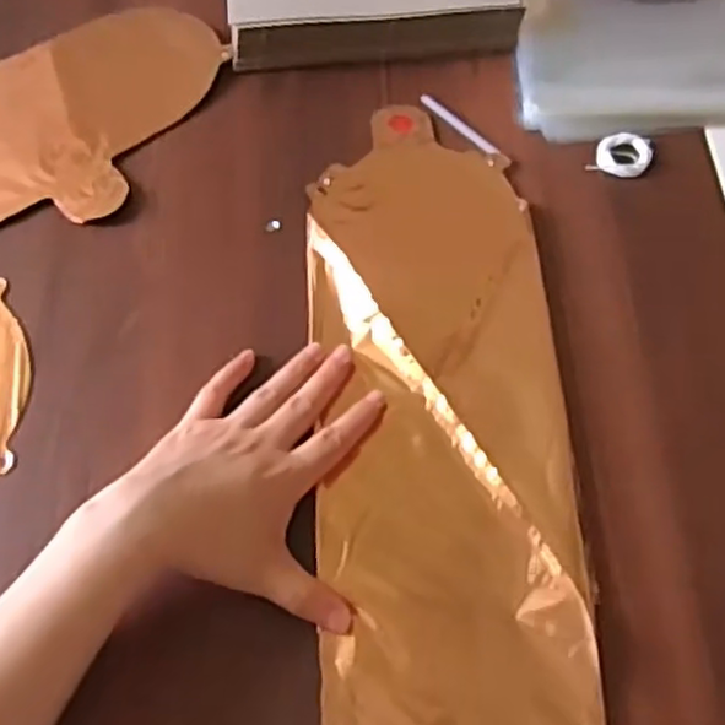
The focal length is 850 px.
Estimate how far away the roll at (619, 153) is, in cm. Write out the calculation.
Edges: (593, 156), (655, 156)
True span ≈ 4.0 cm
Apparent span = 655 - 593 = 62 px
Depth = focal length × true span / apparent span = 850 × 4.0 / 62 = 54.8 cm
